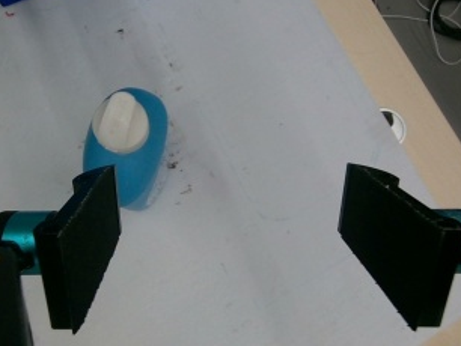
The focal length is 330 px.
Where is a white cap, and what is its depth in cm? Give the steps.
Pixel: (121, 121)
Endpoints: (101, 104), (141, 143)
Span in the image = √((141 − 101)² + (143 − 104)²) = 56 px
True span ≈ 3.2 cm
Distance from the camera = focal length × true span ÷ span in the image = 330 × 3.2 ÷ 56 = 18.9 cm
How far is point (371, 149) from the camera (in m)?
0.402
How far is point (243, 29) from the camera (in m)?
0.415
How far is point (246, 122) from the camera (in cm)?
39.7
